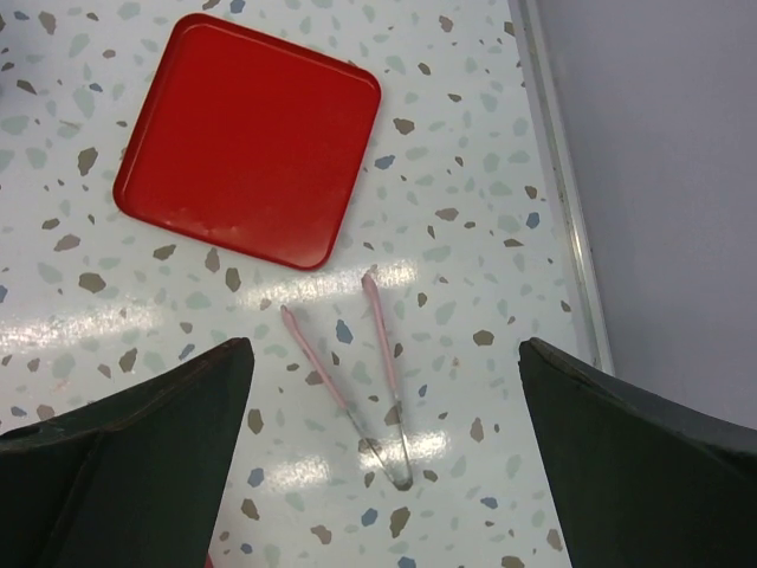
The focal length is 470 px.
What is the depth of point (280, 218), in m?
0.398
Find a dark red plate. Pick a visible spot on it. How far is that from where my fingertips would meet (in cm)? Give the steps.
Where the fingertips would meet: at (383, 347), depth ≈ 14.9 cm
Dark red plate: at (243, 159), depth ≈ 39.9 cm
Ahead = object depth − fingertip depth = 39.9 − 14.9 = 25.0 cm
Right of the fingertips ≈ -12.3 cm
Down from the fingertips ≈ -13.1 cm
Distance = √(ahead² + right² + down²) = √(25.0² + (-12.3)² + (-13.1)²) = 30.8 cm
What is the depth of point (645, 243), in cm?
39.2
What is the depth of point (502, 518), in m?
0.403
